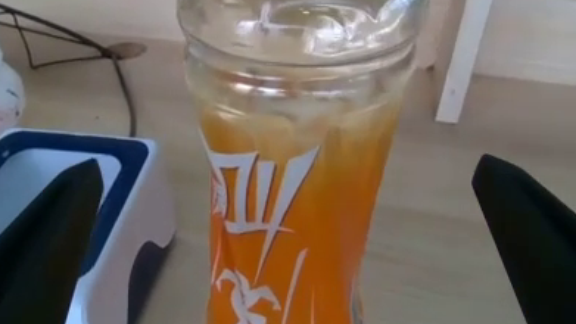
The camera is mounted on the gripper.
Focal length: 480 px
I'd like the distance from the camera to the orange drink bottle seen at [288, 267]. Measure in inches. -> 6.0 in
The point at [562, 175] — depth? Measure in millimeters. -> 353 mm
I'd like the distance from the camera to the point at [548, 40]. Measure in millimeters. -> 457 mm
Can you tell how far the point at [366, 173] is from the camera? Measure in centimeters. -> 13.8 cm
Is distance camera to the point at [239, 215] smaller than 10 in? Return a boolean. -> true
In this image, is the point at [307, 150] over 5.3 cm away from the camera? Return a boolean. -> true
